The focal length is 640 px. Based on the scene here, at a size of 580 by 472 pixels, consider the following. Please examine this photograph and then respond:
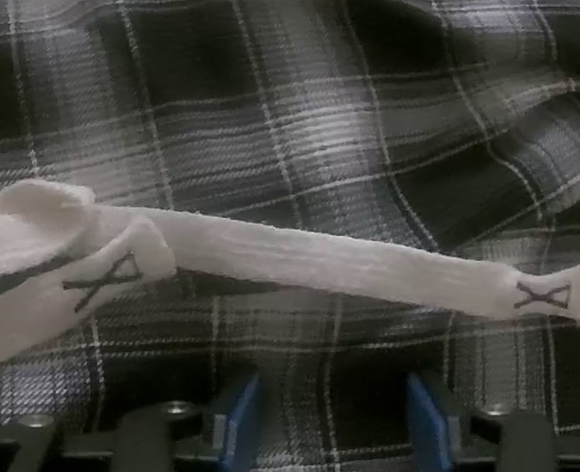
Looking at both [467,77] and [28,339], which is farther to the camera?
[467,77]

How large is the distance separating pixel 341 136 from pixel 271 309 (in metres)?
0.048

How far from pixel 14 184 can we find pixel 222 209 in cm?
4.9

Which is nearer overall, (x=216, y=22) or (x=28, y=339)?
(x=28, y=339)

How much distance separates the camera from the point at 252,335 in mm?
149

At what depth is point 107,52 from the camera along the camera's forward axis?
0.156m

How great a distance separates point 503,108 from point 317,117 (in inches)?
2.15

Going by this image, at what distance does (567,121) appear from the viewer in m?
0.171

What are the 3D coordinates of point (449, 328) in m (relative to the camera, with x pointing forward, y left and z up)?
(0.157, -0.040, -0.023)

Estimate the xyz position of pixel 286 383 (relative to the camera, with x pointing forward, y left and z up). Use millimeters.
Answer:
(149, 1, -35)

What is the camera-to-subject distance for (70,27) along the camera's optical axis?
15.6 cm

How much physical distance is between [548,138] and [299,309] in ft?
0.278

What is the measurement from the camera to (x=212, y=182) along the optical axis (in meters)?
0.153

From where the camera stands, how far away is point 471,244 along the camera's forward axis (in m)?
0.162

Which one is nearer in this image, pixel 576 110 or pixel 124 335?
pixel 124 335

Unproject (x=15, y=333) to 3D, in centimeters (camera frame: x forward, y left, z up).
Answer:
(13.3, 6.1, -2.2)

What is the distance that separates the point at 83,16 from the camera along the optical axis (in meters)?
0.158

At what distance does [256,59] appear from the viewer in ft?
0.535

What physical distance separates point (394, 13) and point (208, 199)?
7.5cm

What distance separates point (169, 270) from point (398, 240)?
2.21 inches

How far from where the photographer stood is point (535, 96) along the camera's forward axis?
0.172m
